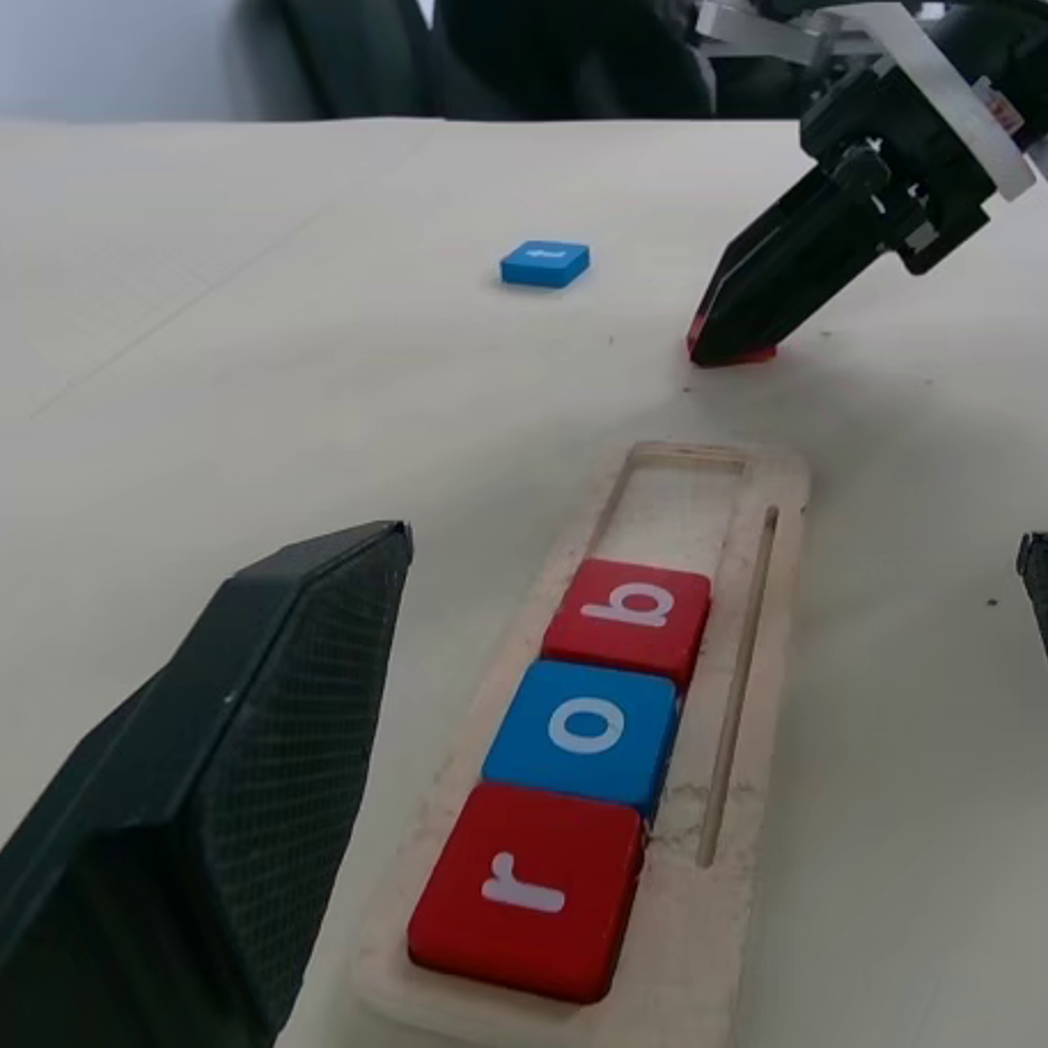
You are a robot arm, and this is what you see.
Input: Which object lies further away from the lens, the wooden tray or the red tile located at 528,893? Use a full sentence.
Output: Of the wooden tray and the red tile located at 528,893, the one sitting further away is the wooden tray.
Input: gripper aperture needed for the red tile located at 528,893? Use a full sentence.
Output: The red tile located at 528,893 is roughly 0.030 m across.
